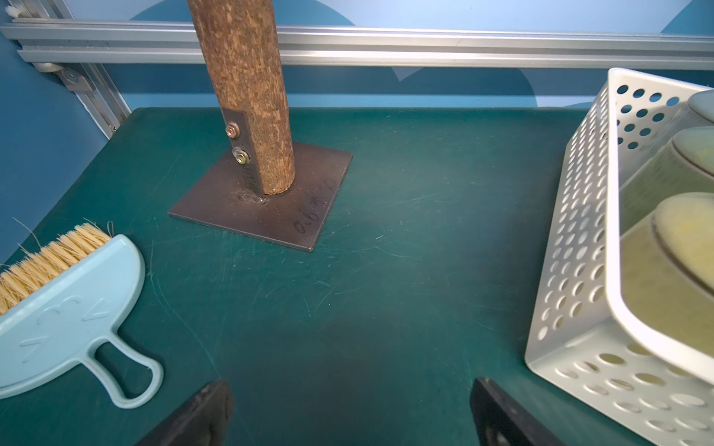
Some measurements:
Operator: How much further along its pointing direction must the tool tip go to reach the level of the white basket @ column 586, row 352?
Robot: Ignoring sideways offset, the white basket @ column 586, row 352 is ahead of the fingertips along the gripper's axis by 2.6 centimetres.
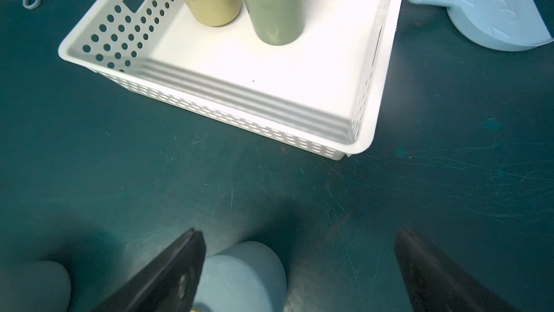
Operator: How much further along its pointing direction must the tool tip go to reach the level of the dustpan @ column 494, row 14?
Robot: Ignoring sideways offset, the dustpan @ column 494, row 14 is ahead of the fingertips along the gripper's axis by 28.7 centimetres.
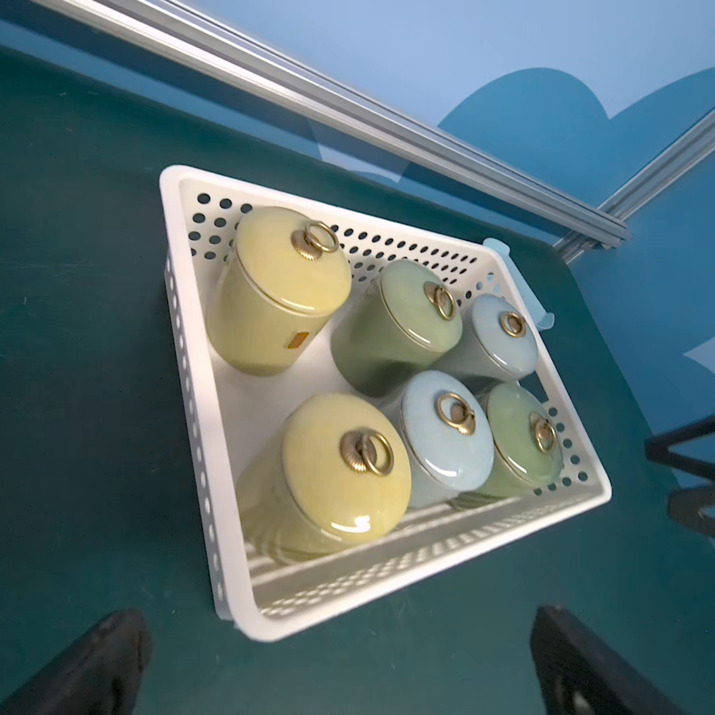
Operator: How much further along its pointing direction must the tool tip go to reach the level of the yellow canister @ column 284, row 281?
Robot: Ignoring sideways offset, the yellow canister @ column 284, row 281 is ahead of the fingertips along the gripper's axis by 17.4 centimetres.
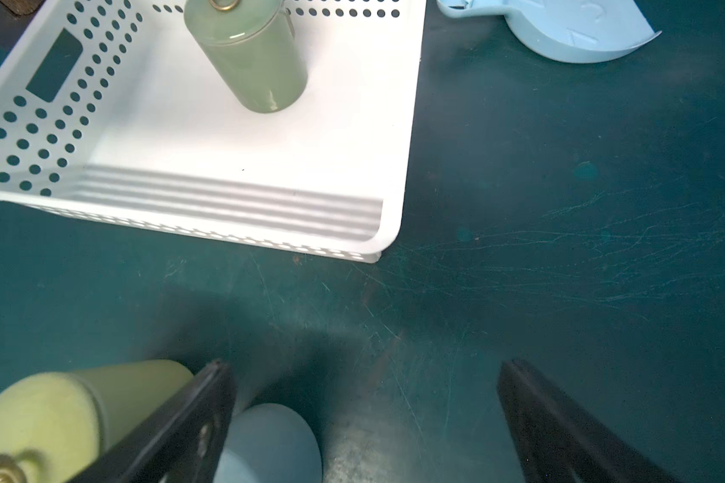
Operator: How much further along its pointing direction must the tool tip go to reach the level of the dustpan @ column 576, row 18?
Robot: Ignoring sideways offset, the dustpan @ column 576, row 18 is ahead of the fingertips along the gripper's axis by 28.8 centimetres.
